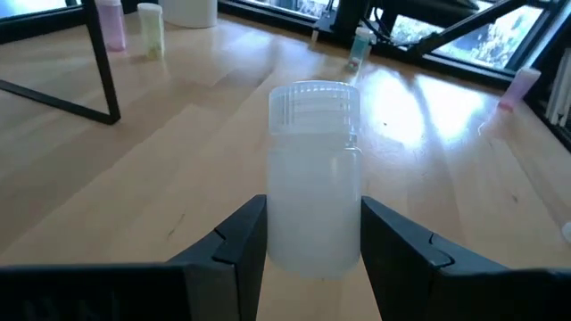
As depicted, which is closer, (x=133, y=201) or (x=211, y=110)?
(x=133, y=201)

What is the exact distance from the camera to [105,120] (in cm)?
26.0

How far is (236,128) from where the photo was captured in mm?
291

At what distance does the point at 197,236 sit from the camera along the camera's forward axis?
0.622 ft

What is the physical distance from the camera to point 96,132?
25.0 centimetres

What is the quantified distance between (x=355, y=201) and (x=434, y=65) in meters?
0.559

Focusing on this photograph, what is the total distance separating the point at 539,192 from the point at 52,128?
473 mm

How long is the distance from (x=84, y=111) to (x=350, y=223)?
0.915ft

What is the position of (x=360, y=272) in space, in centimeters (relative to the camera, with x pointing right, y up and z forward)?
(4.8, -7.2, 19.1)

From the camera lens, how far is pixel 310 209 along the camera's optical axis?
88 millimetres

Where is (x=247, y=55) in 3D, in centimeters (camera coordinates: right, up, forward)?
(-6.3, 16.7, 44.7)

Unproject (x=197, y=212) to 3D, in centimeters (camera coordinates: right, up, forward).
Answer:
(-6.4, -3.5, 20.5)

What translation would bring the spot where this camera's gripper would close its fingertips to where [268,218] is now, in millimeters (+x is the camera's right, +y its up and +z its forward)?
(-16, 1, -15)

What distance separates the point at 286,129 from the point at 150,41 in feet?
1.177

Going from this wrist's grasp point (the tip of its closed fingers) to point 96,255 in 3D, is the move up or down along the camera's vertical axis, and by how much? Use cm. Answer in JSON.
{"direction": "down", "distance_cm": 3.5}

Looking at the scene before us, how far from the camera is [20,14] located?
36.4cm

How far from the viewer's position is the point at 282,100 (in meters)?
0.090

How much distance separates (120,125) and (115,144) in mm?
28

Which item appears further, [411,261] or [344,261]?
[344,261]

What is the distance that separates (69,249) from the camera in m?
0.168

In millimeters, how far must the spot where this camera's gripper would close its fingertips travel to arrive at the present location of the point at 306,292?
87

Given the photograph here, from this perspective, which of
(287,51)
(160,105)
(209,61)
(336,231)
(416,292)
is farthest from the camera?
(287,51)

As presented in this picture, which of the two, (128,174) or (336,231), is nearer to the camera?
(336,231)

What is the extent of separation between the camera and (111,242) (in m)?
0.176

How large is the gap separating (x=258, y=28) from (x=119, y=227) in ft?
1.601

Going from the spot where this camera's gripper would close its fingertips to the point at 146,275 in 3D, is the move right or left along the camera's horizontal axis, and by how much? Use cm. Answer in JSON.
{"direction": "left", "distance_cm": 2.8}

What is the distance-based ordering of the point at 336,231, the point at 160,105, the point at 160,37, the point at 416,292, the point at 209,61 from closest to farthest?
the point at 416,292 → the point at 336,231 → the point at 160,105 → the point at 160,37 → the point at 209,61
